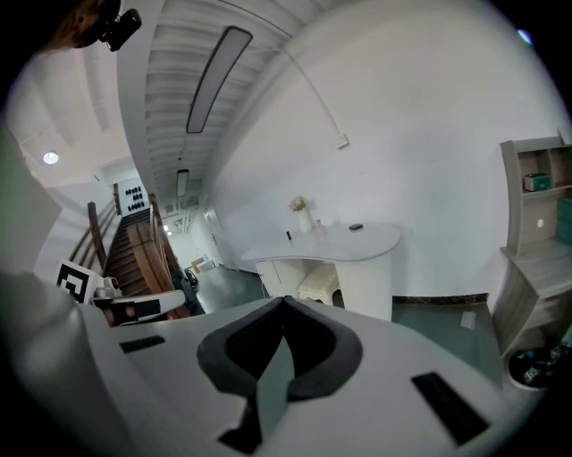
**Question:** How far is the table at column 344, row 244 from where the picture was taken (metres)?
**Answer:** 0.530 metres.

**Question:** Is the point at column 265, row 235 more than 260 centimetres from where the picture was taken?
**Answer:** No.

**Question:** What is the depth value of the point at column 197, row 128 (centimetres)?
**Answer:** 90.7 centimetres.

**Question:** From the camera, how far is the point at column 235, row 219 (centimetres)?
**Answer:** 191.7 centimetres.

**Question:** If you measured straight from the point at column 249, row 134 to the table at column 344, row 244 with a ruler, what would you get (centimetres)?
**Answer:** 132.9 centimetres.

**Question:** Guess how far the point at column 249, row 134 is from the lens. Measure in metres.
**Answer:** 1.138 metres.

